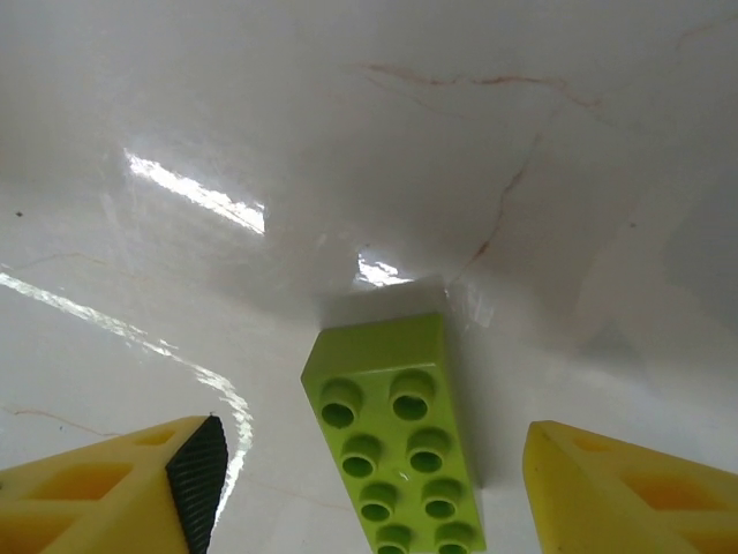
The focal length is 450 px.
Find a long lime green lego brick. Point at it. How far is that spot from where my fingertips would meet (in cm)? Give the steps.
Where the fingertips would meet: pixel (373, 439), depth ≈ 9.4 cm
Long lime green lego brick: pixel (375, 377), depth ≈ 9.7 cm
Ahead = object depth - fingertip depth = 9.7 - 9.4 = 0.3 cm
Right of the fingertips ≈ 0.0 cm
Down from the fingertips ≈ -1.2 cm
Straight-line distance = sqrt(ahead^2 + right^2 + down^2) = sqrt(0.3^2 + 0.0^2 + (-1.2)^2) = 1.2 cm
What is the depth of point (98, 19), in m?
0.091
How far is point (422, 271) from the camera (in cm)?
10.6
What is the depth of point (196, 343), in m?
0.126
